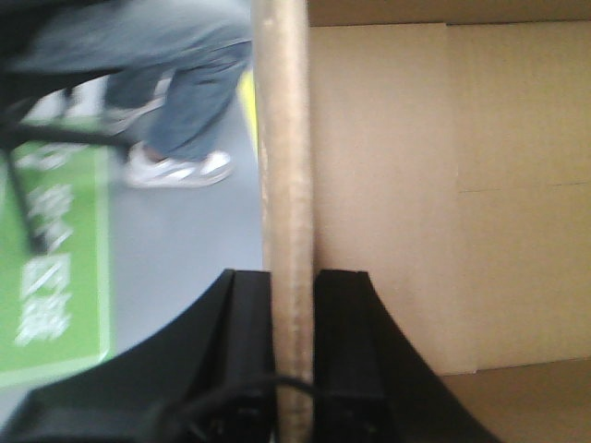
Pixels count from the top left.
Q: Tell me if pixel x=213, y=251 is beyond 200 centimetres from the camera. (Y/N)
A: N
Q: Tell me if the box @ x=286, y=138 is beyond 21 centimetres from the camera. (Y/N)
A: N
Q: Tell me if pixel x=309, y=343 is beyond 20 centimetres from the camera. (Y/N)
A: N
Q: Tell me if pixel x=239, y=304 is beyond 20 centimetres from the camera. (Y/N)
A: N
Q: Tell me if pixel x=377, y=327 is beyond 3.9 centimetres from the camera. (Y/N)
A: Y
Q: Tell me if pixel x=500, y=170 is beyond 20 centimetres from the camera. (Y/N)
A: Y
